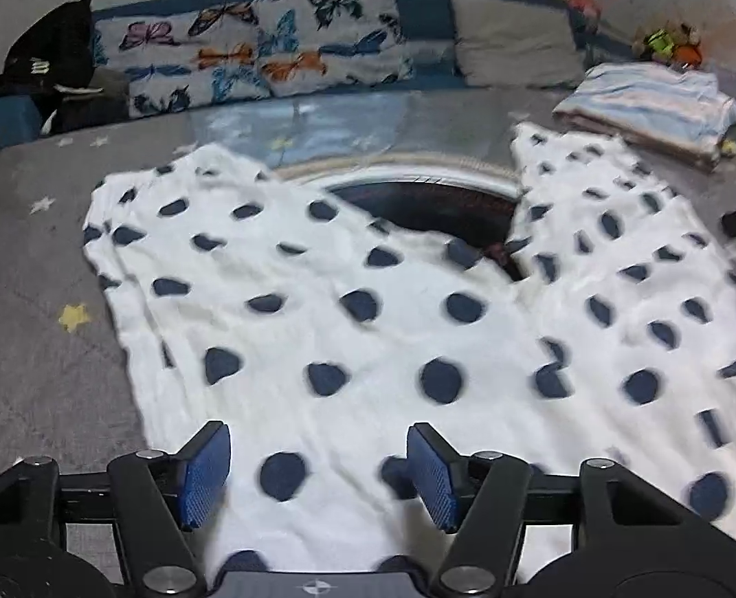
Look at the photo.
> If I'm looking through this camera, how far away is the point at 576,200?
From where the picture was taken, the point at 576,200 is about 14.3 inches away.
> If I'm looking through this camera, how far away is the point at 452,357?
From where the picture was taken, the point at 452,357 is about 8.9 inches away.
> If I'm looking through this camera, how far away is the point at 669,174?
From where the picture was taken, the point at 669,174 is about 17.8 inches away.
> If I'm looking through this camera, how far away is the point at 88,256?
From where the picture was taken, the point at 88,256 is about 10.9 inches away.
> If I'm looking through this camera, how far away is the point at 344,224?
From where the picture was taken, the point at 344,224 is about 12.7 inches away.
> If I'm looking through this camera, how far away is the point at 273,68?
From where the picture was taken, the point at 273,68 is about 66.7 inches away.
